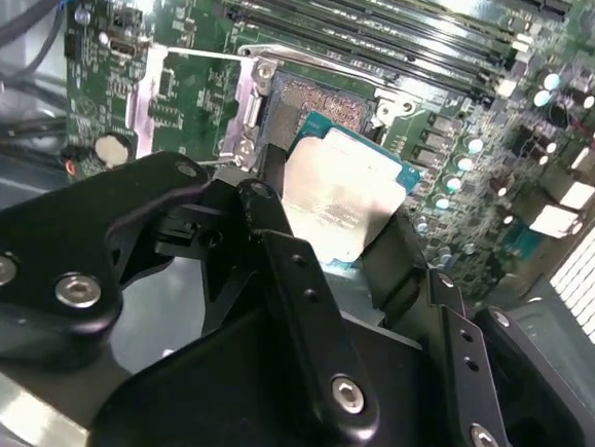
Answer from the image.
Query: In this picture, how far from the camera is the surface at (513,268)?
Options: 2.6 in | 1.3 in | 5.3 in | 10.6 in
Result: 10.6 in
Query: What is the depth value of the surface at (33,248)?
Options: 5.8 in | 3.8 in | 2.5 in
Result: 2.5 in
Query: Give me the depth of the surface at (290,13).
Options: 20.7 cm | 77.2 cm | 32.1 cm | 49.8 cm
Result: 20.7 cm
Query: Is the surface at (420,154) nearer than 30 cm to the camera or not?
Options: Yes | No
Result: Yes
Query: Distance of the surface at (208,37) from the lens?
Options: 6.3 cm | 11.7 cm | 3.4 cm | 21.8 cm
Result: 21.8 cm
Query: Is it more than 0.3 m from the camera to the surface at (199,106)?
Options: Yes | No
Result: No
